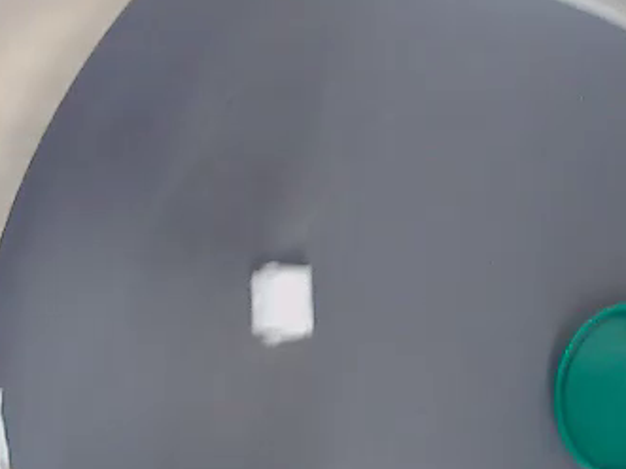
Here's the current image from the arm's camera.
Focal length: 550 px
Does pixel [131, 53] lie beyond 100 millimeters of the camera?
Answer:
yes
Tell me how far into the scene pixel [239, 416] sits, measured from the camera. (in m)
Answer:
about 0.202 meters
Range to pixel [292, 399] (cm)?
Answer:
about 20.5 centimeters
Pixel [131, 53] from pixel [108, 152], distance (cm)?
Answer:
about 7.0 centimeters
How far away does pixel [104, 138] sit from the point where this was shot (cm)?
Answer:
about 24.9 centimeters
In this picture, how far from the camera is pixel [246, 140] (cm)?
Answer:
about 24.7 centimeters
